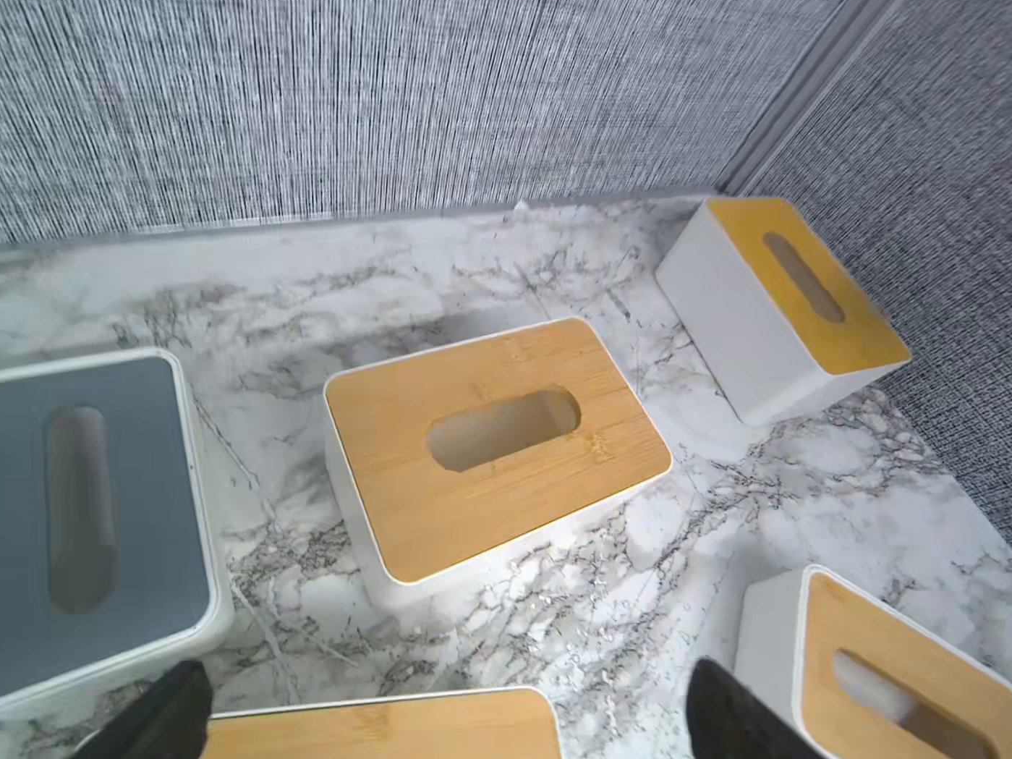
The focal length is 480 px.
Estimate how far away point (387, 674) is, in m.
0.312
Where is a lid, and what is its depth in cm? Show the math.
Location: (77, 576)
Opposite edges: (34, 366), (84, 666)
Apparent span = √((84 - 34)² + (666 - 366)²) = 304 px
True span ≈ 17.0 cm
Distance from the camera = focal length × true span / apparent span = 480 × 17.0 / 304 = 26.8 cm
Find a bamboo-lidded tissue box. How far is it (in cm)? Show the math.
Location: (530, 467)
Opposite edges: (458, 343), (527, 547)
Apparent span = √((527 - 458)² + (547 - 343)²) = 215 px
True span ≈ 13.0 cm
Distance from the camera = focal length × true span / apparent span = 480 × 13.0 / 215 = 29.0 cm
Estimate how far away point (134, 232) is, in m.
0.449
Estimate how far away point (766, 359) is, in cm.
45.3
